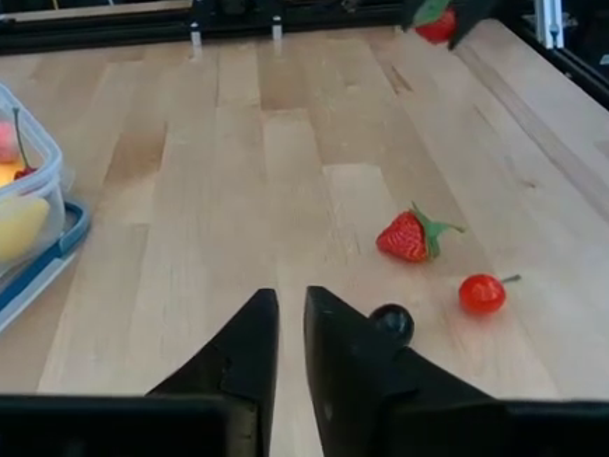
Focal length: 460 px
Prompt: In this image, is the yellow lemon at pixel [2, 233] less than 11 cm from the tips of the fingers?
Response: Nope.

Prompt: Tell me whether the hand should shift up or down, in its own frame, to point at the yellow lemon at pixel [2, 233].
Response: Down.

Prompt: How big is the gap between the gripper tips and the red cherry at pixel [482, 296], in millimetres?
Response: 191 mm.

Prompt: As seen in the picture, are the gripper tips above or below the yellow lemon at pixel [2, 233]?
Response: Below.

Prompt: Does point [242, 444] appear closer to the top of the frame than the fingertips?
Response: Nope.

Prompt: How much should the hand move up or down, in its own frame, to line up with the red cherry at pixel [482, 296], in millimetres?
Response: Down by 67 mm.

